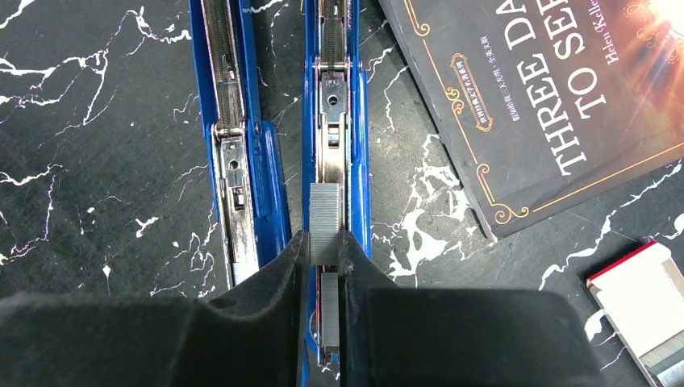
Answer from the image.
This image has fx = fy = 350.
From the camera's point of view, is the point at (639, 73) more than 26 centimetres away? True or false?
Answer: False
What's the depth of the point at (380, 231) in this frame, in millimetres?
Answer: I'd say 184 millimetres.
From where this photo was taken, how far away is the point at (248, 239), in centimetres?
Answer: I'd say 15.9 centimetres.
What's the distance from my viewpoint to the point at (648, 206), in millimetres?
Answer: The point at (648, 206) sits about 178 millimetres away.
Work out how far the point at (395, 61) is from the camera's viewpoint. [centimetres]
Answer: That's 17.7 centimetres.
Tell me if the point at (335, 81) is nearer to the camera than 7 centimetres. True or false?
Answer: False
